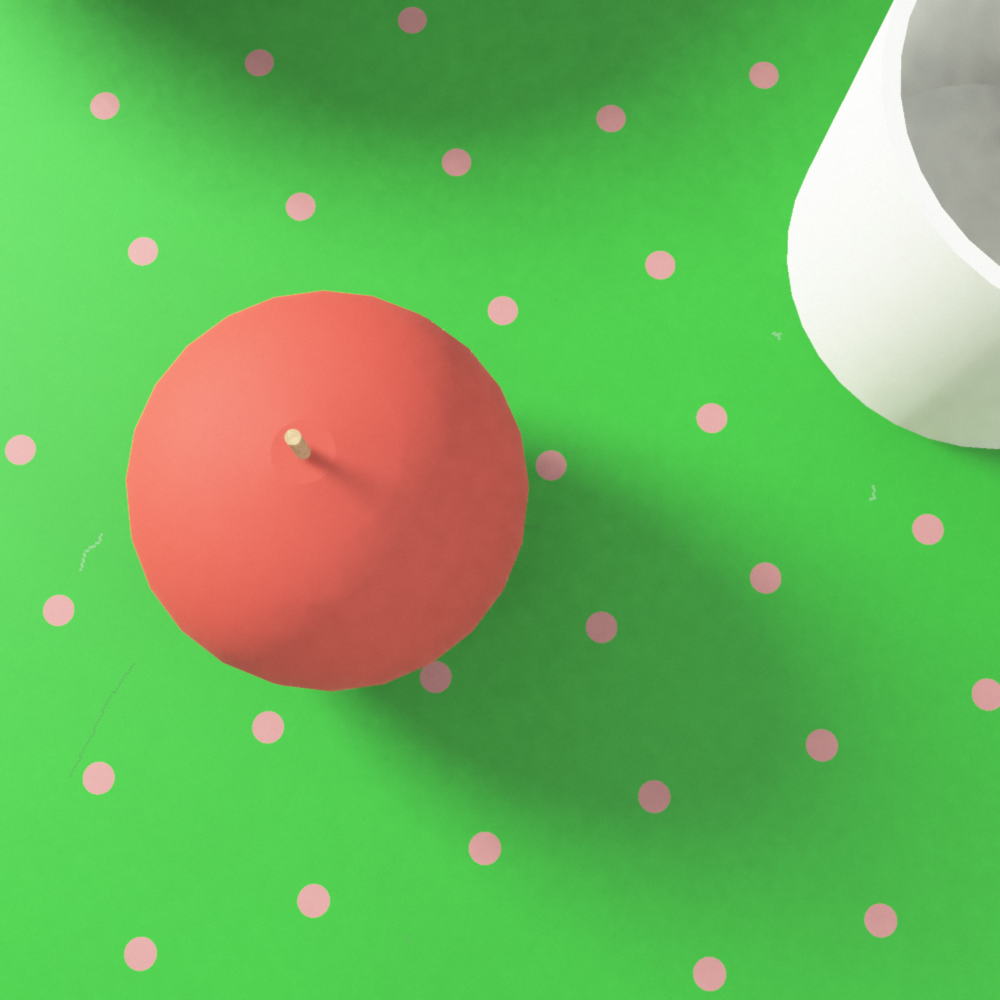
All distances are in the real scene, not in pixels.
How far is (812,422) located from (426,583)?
4.04 inches

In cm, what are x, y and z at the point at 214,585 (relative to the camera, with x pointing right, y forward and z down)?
(-4.6, 22.0, 1.4)

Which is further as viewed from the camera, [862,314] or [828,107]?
[828,107]

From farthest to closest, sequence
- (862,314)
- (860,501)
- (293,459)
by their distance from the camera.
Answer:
(860,501) > (862,314) > (293,459)

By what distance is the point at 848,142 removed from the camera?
0.237 metres

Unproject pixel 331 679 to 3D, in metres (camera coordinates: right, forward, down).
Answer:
(-0.029, 0.232, 0.031)

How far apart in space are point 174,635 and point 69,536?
0.100 ft

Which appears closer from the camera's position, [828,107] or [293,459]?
[293,459]

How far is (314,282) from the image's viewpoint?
0.950 feet

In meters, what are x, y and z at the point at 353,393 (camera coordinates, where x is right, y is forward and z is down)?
(-0.023, 0.218, -0.017)

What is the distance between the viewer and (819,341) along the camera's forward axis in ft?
0.922

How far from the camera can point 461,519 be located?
0.730 feet

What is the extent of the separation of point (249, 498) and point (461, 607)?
0.133 ft

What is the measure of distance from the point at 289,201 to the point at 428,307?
0.126 feet

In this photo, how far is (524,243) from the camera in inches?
11.44

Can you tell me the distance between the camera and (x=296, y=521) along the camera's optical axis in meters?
0.214

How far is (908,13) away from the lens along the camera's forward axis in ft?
0.714

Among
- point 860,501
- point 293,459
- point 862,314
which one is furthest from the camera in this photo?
point 860,501

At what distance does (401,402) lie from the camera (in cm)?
22.0

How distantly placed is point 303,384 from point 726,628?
0.106 m

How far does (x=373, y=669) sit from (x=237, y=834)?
61mm

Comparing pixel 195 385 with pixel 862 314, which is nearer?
pixel 195 385

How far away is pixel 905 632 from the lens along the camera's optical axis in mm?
275
